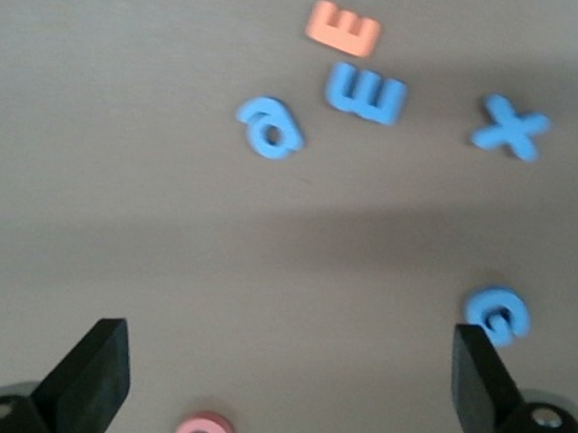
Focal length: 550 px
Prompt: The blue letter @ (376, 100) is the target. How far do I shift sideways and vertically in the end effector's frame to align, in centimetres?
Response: right: 3.7 centimetres and up: 7.2 centimetres

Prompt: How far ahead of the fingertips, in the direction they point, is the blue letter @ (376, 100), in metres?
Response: 0.137 metres

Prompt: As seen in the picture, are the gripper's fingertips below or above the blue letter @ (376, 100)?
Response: below

